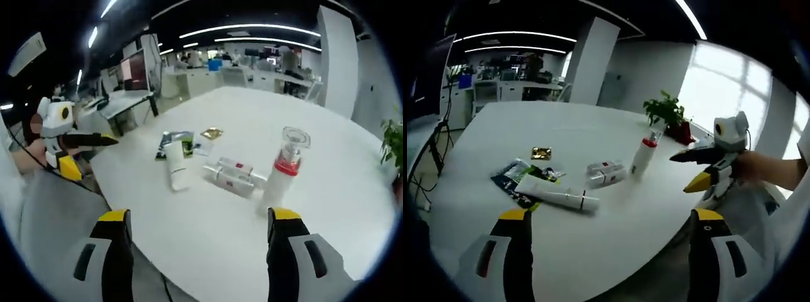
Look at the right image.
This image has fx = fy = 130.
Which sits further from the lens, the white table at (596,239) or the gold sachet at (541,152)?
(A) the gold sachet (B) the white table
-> (A)
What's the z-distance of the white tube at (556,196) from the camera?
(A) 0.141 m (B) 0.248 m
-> (B)
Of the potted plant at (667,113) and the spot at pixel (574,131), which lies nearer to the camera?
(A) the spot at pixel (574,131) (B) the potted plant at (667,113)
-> (A)
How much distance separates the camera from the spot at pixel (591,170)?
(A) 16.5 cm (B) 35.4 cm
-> (B)
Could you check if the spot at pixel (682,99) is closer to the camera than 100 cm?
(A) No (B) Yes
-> (A)
